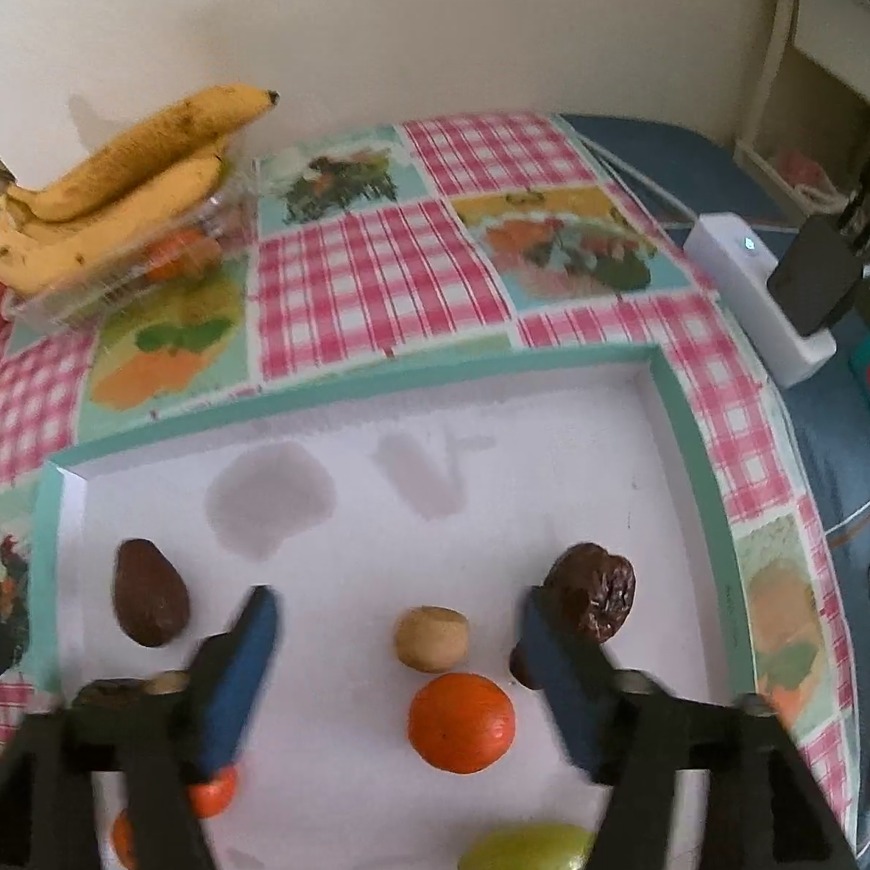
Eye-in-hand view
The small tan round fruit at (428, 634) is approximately 2.5 cm in width.
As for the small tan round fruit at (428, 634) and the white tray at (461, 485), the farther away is the white tray.
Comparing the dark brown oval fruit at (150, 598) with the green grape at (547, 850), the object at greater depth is the dark brown oval fruit.
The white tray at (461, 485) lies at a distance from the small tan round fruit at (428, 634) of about 6.3 cm.
